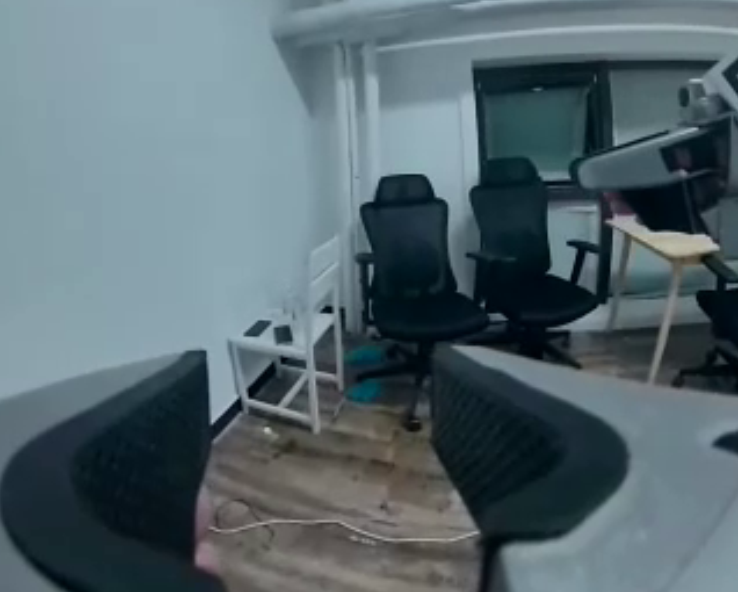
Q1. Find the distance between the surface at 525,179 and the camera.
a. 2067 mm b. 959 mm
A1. a. 2067 mm

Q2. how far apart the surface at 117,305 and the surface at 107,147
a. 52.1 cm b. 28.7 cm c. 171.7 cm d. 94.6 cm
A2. a. 52.1 cm

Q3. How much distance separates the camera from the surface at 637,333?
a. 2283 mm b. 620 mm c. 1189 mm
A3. a. 2283 mm

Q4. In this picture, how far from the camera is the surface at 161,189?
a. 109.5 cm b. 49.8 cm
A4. a. 109.5 cm

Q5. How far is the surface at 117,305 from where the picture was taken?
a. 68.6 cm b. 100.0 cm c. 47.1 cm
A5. b. 100.0 cm

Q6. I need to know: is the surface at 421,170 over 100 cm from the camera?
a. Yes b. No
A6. a. Yes

